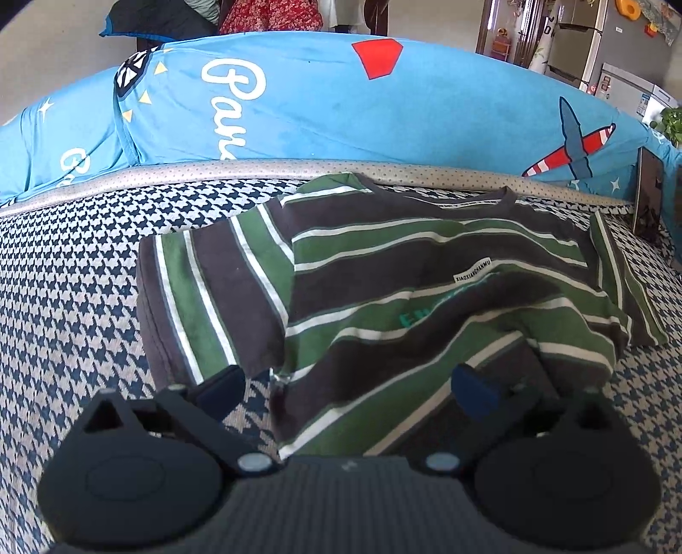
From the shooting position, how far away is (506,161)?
363 millimetres

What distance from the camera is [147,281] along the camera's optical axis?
0.759 ft

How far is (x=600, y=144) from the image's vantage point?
331mm

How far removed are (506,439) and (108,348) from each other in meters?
0.278

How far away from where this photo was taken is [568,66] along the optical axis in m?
1.177

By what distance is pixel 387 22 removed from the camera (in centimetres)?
142.3

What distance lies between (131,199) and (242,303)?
0.813ft

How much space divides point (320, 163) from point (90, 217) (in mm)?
307

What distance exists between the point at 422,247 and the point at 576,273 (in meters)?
0.172

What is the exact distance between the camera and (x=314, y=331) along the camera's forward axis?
22.0 centimetres

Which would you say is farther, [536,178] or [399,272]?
[536,178]

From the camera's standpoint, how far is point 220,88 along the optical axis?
303mm

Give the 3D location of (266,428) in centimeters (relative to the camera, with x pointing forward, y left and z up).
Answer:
(18.6, 5.3, -8.6)

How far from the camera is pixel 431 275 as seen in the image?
0.832 ft

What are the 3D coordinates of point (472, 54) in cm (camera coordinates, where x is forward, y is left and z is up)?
(29.7, -15.8, 30.7)

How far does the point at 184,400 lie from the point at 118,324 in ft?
0.672

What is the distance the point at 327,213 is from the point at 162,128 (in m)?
0.266

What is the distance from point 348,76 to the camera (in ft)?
1.011

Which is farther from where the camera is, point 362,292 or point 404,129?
point 404,129

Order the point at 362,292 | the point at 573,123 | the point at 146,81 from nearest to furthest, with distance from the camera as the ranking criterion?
the point at 362,292 → the point at 146,81 → the point at 573,123

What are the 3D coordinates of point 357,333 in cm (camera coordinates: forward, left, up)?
(21.2, -0.6, -2.7)

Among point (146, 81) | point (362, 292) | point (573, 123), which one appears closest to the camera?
point (362, 292)
